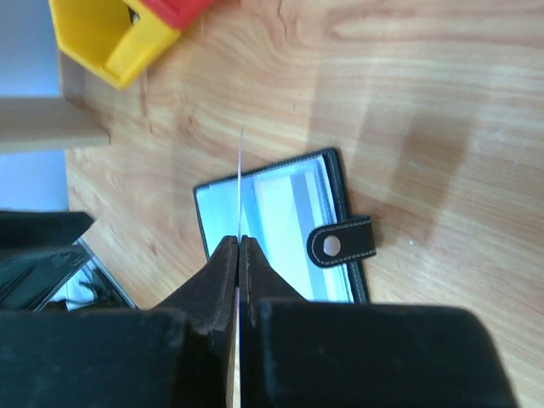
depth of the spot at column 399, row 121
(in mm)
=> 187 mm
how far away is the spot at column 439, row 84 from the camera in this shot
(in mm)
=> 171 mm
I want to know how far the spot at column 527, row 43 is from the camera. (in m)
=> 0.147 m
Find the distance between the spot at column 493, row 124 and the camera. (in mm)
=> 159 mm
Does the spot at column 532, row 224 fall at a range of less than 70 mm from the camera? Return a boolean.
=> false
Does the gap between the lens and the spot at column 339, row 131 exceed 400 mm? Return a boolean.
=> false
